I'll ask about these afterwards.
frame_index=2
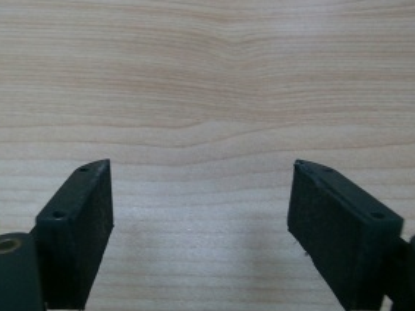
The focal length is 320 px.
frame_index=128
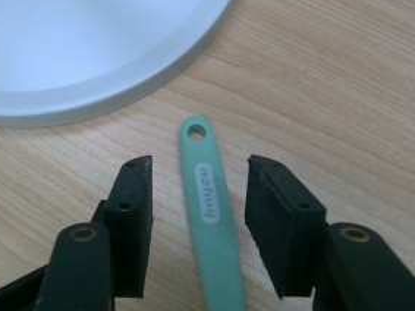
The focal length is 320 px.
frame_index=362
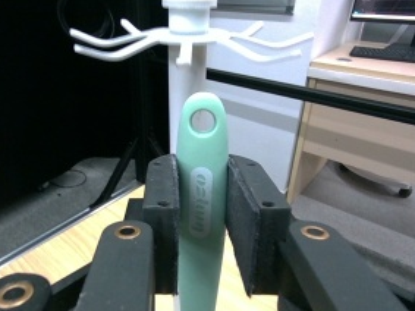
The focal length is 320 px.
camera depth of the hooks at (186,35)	14.2 centimetres
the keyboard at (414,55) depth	144.1 centimetres
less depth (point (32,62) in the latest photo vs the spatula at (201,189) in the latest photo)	The spatula at (201,189) in the latest photo
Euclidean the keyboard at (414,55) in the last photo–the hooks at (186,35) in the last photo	160.9 centimetres
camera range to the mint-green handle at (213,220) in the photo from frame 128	12.4 centimetres
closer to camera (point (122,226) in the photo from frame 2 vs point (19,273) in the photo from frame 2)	Point (19,273) in the photo from frame 2
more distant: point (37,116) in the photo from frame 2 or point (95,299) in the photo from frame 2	Point (37,116) in the photo from frame 2
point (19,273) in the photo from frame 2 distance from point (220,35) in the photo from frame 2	15.1 centimetres
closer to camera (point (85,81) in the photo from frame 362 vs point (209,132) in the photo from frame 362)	Point (209,132) in the photo from frame 362
